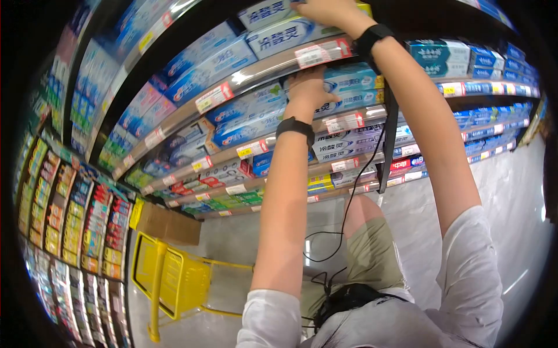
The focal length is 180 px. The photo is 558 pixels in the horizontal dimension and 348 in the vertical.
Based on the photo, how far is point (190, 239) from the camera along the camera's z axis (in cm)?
111.3

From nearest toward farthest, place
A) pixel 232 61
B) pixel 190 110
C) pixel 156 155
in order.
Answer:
pixel 232 61, pixel 190 110, pixel 156 155

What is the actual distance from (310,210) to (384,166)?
1.554 ft

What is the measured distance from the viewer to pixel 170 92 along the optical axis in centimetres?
30.8

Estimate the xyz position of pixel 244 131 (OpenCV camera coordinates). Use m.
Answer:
(-0.106, -0.124, 0.456)

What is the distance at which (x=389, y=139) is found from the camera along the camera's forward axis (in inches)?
18.01

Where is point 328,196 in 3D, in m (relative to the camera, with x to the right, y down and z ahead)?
(0.199, 0.083, 0.799)

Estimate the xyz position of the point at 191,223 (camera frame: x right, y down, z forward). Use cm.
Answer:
(-62.7, 30.2, 105.4)

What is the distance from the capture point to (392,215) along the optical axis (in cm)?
70.2

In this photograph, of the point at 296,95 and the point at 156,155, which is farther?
the point at 156,155

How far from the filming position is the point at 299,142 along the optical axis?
250mm

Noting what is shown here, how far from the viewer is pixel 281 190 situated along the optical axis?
0.227m

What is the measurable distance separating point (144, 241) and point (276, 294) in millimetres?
877

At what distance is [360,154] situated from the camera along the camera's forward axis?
21.82 inches

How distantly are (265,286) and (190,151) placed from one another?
491 millimetres

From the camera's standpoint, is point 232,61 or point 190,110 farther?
point 190,110

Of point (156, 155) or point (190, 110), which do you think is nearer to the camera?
point (190, 110)

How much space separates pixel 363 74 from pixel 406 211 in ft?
2.192

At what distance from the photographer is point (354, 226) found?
54.5cm

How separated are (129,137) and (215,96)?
0.378m

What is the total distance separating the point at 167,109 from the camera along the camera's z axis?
1.157 ft

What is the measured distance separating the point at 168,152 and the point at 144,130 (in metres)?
0.172

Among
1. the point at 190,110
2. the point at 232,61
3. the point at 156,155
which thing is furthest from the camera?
the point at 156,155
